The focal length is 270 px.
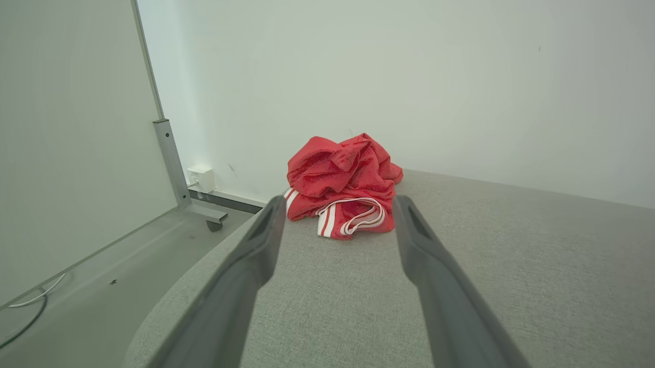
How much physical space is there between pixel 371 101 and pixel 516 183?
397mm

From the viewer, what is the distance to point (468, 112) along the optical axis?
23.36 inches

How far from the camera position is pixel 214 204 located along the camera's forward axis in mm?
1057

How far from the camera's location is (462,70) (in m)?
0.568

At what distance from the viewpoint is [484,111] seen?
579 millimetres

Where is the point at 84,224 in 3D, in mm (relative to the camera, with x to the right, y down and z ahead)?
(-632, 105, 686)

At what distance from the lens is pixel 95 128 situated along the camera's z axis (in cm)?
67.0

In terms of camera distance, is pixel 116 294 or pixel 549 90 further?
pixel 116 294

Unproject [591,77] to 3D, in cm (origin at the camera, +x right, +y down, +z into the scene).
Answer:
(51.8, -21.0, 48.1)

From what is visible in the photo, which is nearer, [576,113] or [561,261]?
[561,261]

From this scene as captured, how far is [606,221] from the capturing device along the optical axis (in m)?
0.343

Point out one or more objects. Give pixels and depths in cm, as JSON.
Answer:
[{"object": "garment", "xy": [341, 185], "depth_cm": 33.4}]

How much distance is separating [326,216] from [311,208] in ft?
0.080

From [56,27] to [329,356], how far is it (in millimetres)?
837

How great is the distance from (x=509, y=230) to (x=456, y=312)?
332mm

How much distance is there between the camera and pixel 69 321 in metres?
0.623

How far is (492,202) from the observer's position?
39.7 cm
